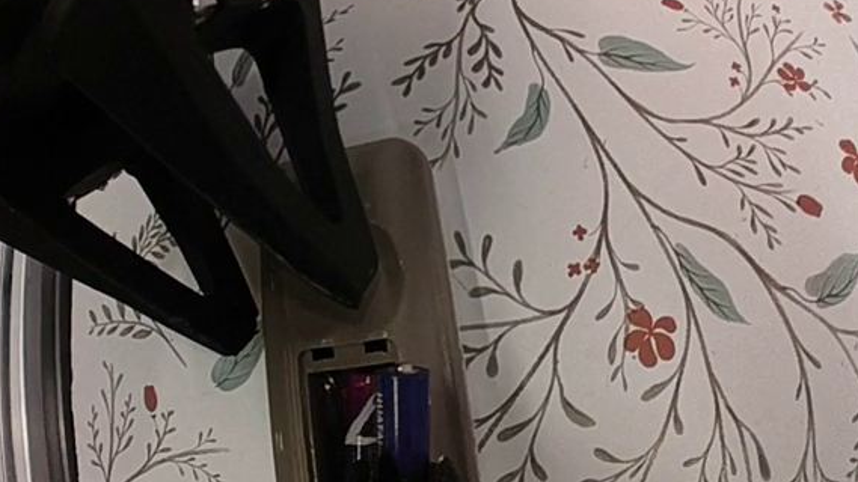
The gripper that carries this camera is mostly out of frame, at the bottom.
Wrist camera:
The axial distance from the jaws to the batteries seen at (353, 393) is 21 millimetres.
Getting the fingertips onto the dark blue battery seen at (406, 410) requires moving 0 millimetres right, 17 millimetres up and 3 millimetres forward.
On the wrist cam picture, the batteries seen at (353, 393) are away from where the fingers aim, vertically, by 3 millimetres up.
For alignment with the batteries seen at (353, 393), the direction of travel is left.
